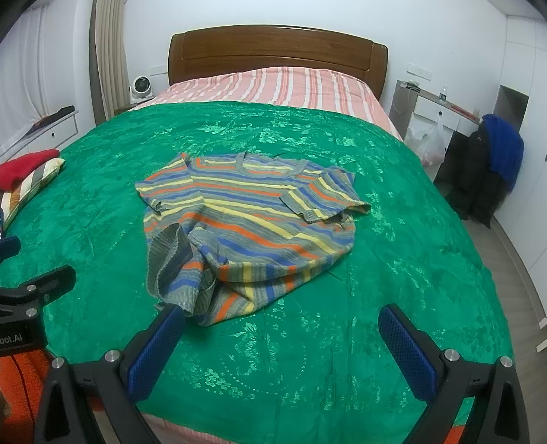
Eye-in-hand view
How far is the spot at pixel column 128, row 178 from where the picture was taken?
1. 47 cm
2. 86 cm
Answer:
1
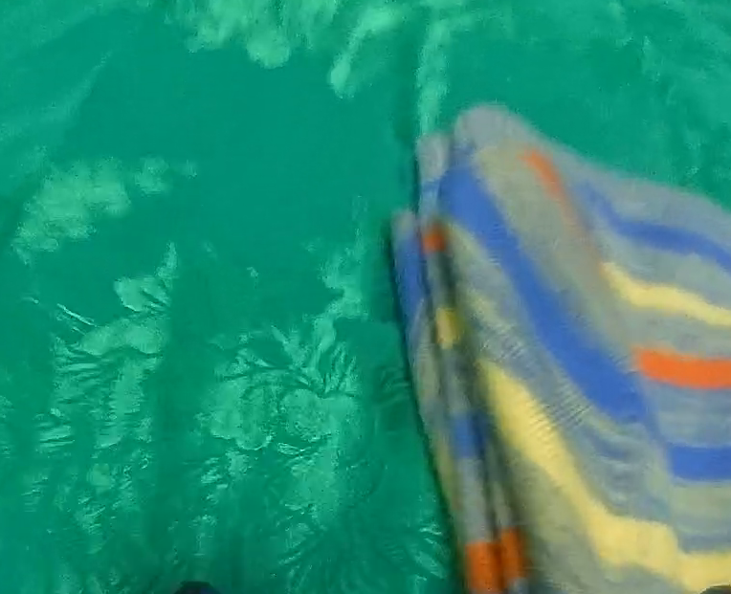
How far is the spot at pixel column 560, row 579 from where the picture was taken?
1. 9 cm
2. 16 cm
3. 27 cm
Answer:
1
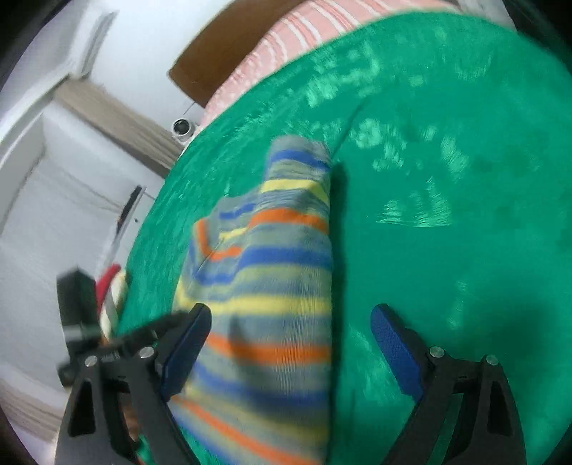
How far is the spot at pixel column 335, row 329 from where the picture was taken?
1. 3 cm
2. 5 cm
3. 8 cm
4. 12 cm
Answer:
4
